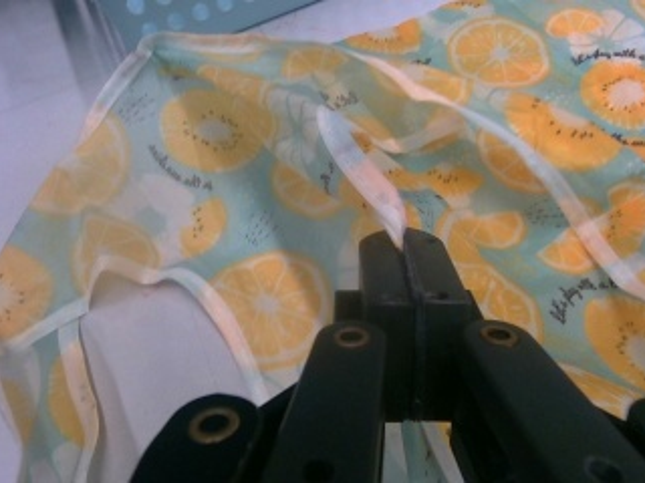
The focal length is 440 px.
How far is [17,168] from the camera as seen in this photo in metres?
0.247

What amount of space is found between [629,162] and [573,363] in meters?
0.097

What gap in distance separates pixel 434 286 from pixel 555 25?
0.226 metres

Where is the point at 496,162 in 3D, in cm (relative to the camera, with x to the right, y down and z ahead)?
(7.8, -3.5, 18.9)

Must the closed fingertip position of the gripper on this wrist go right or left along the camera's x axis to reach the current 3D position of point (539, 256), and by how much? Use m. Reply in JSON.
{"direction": "right", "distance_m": 0.073}

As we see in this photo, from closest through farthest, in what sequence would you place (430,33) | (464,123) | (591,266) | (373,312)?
(373,312) < (591,266) < (464,123) < (430,33)

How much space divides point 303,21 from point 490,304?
20.4cm

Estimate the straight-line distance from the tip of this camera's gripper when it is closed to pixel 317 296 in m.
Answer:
0.075

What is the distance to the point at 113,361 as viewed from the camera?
185mm

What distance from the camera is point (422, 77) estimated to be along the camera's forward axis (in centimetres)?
22.2

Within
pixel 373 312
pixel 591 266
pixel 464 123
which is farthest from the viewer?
pixel 464 123

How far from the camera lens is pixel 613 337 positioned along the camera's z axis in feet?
0.526

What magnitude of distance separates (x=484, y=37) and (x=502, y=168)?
0.094 meters

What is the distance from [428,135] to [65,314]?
17.8 centimetres

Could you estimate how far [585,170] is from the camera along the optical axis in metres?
0.188

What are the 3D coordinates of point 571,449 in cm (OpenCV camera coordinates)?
(2.8, 2.4, 4.7)

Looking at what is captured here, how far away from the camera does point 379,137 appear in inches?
8.07

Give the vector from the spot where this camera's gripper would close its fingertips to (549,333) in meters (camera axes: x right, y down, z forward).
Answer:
(0.071, 0.030, 0.054)

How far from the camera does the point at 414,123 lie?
0.660ft

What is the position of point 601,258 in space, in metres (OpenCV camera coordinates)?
(0.115, 0.007, 0.171)

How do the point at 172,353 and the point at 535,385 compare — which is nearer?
the point at 535,385

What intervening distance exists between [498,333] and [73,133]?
0.845ft

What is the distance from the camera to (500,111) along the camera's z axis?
20.9 cm

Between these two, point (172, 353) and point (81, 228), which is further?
point (81, 228)

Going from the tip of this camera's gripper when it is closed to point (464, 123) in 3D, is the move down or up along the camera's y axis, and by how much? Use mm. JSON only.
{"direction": "up", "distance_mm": 60}

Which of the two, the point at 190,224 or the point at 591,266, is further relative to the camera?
the point at 190,224

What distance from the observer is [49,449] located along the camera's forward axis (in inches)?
6.79
